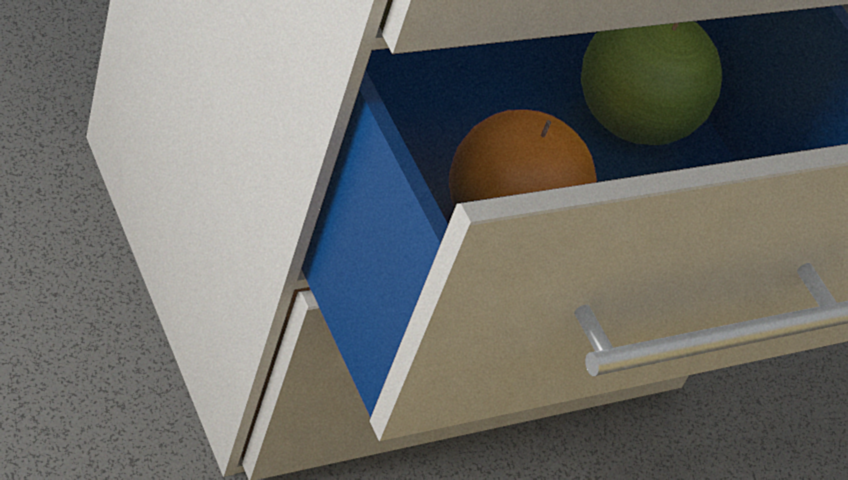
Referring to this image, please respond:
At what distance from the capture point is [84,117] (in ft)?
3.933

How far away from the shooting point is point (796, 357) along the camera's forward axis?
122.2cm

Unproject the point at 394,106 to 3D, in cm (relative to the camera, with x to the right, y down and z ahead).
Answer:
(-1.7, -7.5, 101.8)

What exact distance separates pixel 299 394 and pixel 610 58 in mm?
252

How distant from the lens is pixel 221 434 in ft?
3.393

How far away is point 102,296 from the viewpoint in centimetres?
110.5

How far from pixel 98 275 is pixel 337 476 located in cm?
19.6

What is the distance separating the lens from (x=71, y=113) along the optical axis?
1.198 meters

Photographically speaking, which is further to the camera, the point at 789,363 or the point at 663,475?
the point at 789,363

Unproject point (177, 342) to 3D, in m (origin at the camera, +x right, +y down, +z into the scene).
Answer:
(-0.146, 0.061, 1.081)

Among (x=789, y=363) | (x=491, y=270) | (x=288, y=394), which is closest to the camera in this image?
(x=491, y=270)

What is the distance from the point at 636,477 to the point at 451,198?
265mm

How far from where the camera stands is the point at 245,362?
98.2cm

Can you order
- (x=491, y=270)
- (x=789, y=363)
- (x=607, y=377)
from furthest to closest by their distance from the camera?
1. (x=789, y=363)
2. (x=607, y=377)
3. (x=491, y=270)

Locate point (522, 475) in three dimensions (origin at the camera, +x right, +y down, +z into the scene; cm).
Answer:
(5.9, 14.2, 109.8)

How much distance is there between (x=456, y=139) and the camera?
3.325 feet

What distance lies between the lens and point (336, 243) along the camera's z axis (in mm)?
881

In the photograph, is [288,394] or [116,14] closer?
[288,394]

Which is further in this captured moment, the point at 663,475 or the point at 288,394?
the point at 663,475

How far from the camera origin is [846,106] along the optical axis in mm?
969

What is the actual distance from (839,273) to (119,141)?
45.4 cm

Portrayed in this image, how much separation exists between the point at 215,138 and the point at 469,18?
226 mm

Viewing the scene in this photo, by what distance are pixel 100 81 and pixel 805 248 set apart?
47.7 centimetres
